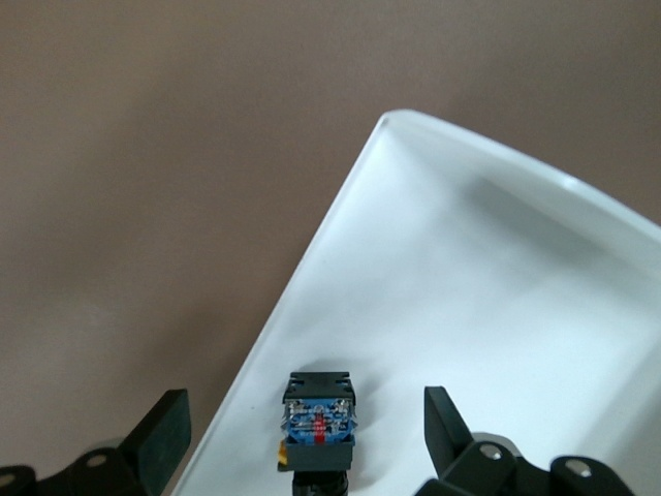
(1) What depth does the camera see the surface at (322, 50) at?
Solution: 12.9 inches
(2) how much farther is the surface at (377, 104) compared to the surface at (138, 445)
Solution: 8.7 inches
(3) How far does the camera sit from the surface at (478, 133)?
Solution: 13.4 inches
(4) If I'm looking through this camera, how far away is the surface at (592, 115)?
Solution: 13.4 inches
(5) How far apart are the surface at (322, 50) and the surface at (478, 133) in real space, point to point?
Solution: 5.9 inches
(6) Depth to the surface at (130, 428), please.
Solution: 14.8 inches
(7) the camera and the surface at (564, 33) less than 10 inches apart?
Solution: no
